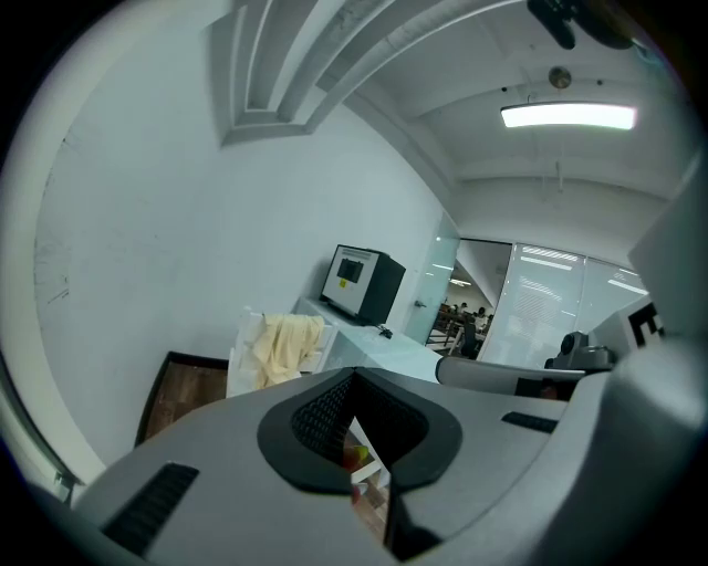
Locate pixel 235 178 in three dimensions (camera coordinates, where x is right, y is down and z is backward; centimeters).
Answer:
(-78.5, -70.3, -85.4)

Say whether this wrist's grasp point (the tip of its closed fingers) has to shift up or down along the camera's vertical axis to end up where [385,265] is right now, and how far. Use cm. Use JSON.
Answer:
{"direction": "up", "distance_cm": 17.2}

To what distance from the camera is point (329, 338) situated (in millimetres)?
647

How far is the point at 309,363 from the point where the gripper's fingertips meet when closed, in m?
0.617

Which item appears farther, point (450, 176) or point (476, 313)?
point (476, 313)

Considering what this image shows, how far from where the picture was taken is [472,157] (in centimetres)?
204.6

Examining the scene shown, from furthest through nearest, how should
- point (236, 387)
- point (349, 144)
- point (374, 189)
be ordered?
point (374, 189) > point (349, 144) > point (236, 387)

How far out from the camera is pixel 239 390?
52.2 cm

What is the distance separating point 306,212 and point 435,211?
1850 millimetres

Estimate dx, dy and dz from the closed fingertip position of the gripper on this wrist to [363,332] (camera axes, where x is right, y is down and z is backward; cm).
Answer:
(4.7, 22.9, -84.9)

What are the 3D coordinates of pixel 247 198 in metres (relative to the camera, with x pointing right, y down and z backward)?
(-0.719, -0.582, -0.938)

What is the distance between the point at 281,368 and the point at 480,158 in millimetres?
3679

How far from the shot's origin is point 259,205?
3.264 feet

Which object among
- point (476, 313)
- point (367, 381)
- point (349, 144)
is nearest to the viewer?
point (367, 381)

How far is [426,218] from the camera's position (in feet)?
6.661

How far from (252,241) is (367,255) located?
2.611ft

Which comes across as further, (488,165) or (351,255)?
(488,165)

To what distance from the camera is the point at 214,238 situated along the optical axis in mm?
880

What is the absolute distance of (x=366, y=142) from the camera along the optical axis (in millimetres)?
1310

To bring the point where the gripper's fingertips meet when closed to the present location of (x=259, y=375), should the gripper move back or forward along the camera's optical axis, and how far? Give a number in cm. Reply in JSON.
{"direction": "forward", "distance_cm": 38.7}

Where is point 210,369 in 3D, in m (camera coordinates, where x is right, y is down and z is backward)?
(-1.115, 0.666, -0.976)

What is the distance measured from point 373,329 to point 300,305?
604mm

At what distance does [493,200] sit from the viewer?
214.9 cm

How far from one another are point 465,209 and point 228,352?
3.777 metres

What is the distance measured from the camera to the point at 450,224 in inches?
94.92

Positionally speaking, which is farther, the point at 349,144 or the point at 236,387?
the point at 349,144

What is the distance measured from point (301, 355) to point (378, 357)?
0.334 m
